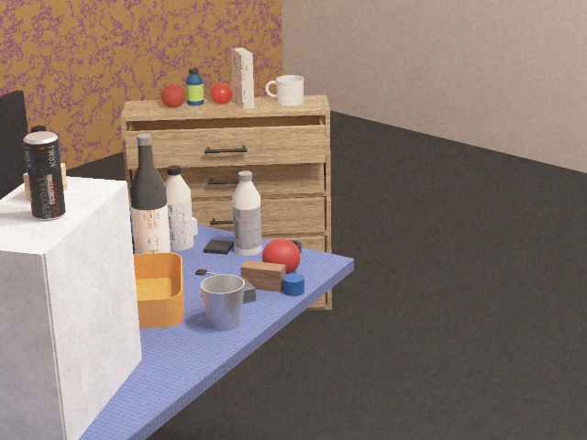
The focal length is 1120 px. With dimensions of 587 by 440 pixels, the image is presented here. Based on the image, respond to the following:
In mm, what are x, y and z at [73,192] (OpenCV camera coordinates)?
(-370, -46, 1887)

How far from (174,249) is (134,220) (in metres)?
0.177

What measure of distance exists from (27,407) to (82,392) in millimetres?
93

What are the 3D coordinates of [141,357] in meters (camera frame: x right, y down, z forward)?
(-0.279, 0.252, 2.059)

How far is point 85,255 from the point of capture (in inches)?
70.57

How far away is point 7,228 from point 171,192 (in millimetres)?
738

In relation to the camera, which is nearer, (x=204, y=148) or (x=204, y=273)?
(x=204, y=273)

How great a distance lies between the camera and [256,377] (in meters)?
3.348

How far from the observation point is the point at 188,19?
5.387m

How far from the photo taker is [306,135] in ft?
11.134

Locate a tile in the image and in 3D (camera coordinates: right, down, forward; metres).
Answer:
[218,247], at (-0.167, 0.060, 2.501)

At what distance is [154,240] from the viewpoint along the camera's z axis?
7.752 feet

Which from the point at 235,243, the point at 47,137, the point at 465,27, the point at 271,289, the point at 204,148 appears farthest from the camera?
the point at 465,27

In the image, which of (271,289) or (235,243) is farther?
(235,243)

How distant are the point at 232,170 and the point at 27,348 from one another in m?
1.846

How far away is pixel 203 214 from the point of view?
11.744 ft

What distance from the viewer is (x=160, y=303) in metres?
2.155

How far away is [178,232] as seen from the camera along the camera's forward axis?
8.179ft

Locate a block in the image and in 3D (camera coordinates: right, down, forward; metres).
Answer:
(264, 275), at (-0.059, 0.114, 2.301)
